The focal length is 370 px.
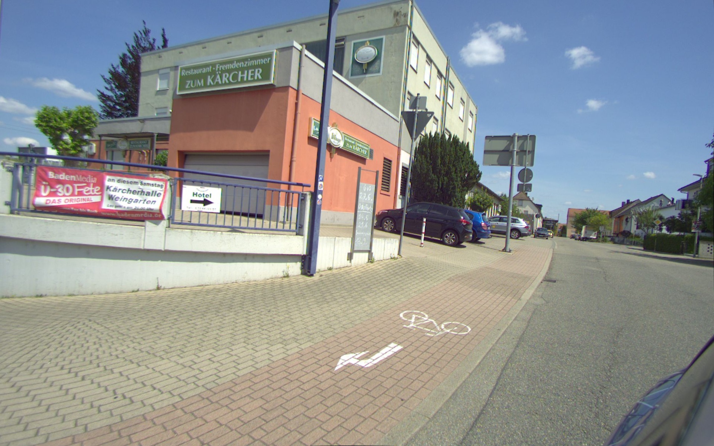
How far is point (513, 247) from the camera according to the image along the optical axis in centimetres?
1640

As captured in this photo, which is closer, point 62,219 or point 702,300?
point 62,219

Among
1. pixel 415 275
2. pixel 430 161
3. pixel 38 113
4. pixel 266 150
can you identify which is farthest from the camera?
pixel 38 113

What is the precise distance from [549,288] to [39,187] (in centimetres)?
996

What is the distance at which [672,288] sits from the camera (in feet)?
29.1

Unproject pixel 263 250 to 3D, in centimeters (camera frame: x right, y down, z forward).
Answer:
(-158, 55, 658)

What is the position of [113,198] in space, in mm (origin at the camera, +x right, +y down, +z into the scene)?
(-3753, -303, 5793)

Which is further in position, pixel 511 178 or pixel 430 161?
pixel 430 161

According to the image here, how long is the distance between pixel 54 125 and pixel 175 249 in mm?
22690

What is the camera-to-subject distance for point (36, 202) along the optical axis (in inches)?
230

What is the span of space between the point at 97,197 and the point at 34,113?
22631 millimetres

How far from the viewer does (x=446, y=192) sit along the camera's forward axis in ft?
62.4

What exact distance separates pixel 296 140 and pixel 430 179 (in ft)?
31.5

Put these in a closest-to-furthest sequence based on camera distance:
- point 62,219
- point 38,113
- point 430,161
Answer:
point 62,219, point 430,161, point 38,113

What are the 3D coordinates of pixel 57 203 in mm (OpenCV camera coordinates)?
(-4664, -241, 5849)

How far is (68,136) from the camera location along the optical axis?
22.8 metres

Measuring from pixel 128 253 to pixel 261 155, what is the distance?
6700mm

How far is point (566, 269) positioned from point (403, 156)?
33.2ft

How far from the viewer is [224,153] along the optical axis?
1285 centimetres

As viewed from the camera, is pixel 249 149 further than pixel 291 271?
Yes

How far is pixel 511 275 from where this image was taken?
356 inches

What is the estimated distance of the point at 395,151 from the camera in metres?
18.5

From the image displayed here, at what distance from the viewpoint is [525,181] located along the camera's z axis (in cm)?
1521
